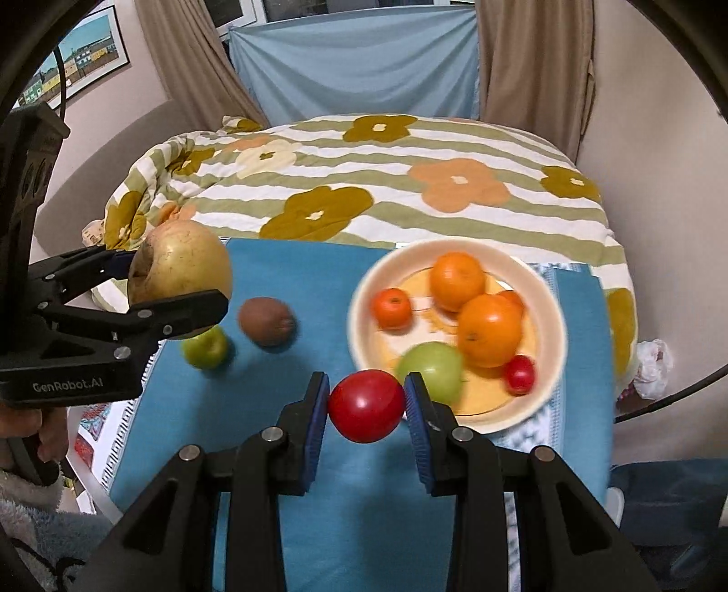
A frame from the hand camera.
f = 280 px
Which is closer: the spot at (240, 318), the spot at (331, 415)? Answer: the spot at (331, 415)
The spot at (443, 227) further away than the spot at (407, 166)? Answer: no
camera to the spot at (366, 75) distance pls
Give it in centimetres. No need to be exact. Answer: roughly 104 cm
